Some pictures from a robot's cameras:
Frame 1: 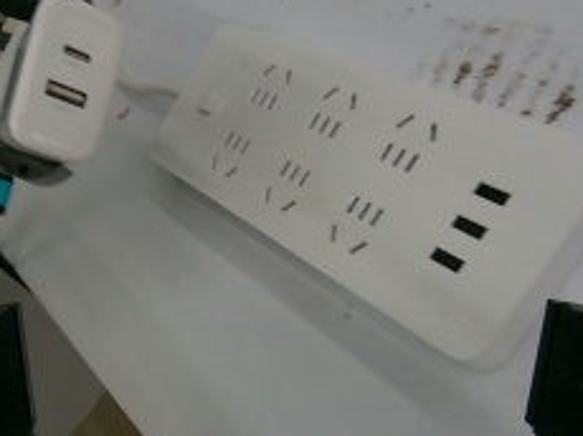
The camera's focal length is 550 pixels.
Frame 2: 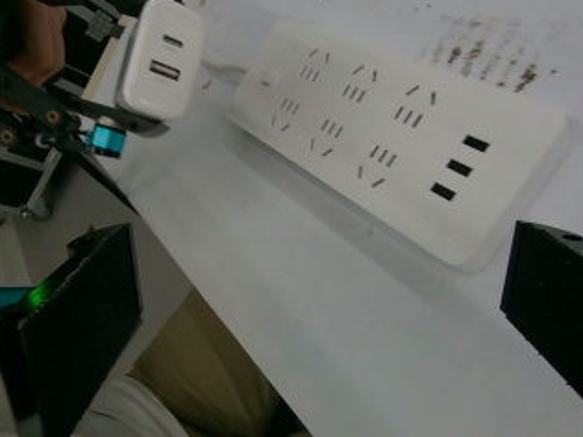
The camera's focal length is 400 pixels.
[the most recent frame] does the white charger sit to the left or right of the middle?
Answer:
Left
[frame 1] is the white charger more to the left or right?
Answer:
Left
